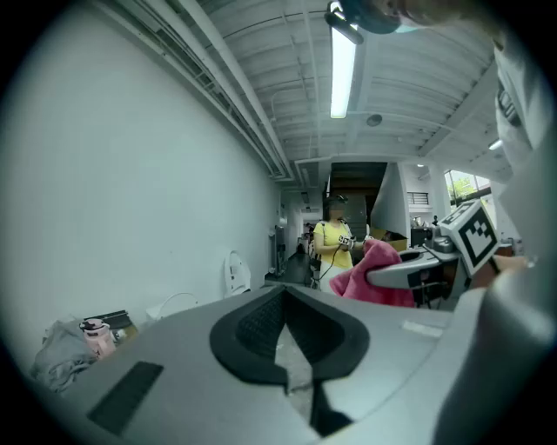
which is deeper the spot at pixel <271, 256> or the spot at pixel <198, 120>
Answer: the spot at pixel <271, 256>
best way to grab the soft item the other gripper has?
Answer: Pinch a fold of the fabric
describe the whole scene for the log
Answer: Fisheye wrist view of an indoor workspace with a pale wall on the left and a white ceiling with exposed pipes. Someone in a yellow top stands in the background, and a device with a black-and-white marker cube is on the right near some pink fabric. A grey surface with dark gripper fingers fills the foreground.
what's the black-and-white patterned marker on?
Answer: It's on a white cube attached to the device on the right.
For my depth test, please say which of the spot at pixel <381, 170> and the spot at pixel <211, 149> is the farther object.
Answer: the spot at pixel <381, 170>
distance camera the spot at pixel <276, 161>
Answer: about 2247 mm
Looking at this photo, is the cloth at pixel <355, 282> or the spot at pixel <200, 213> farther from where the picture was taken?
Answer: the spot at pixel <200, 213>
